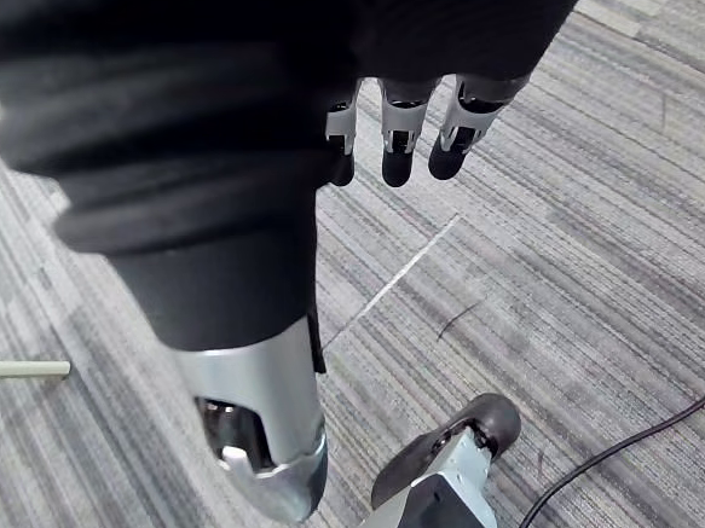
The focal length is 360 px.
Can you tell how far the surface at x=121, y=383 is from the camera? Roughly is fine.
56 centimeters.
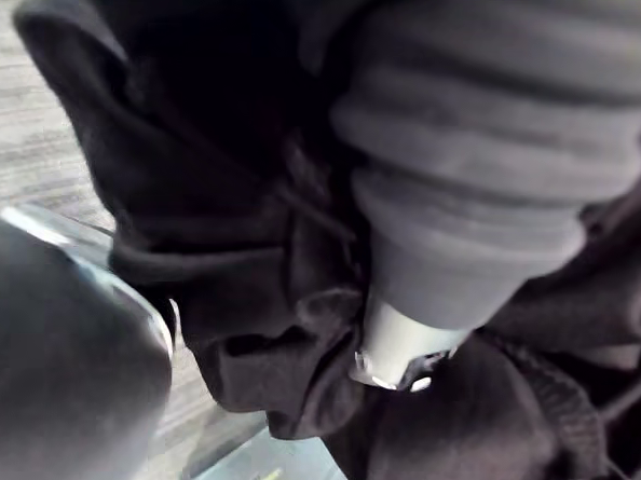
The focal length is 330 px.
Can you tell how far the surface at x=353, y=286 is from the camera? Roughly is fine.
9 centimeters.
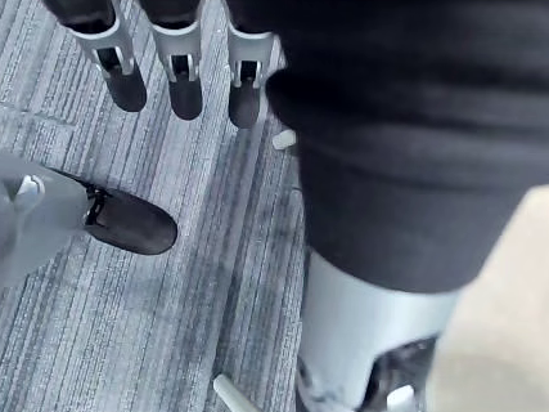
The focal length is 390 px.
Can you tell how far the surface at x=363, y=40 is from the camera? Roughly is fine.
5 centimeters.
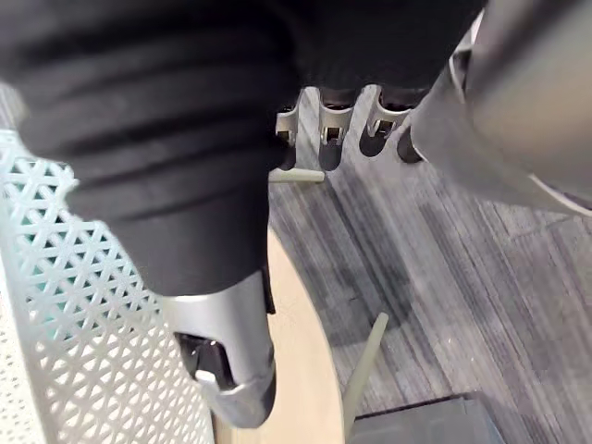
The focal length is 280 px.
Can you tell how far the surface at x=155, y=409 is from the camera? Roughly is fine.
23 centimeters.
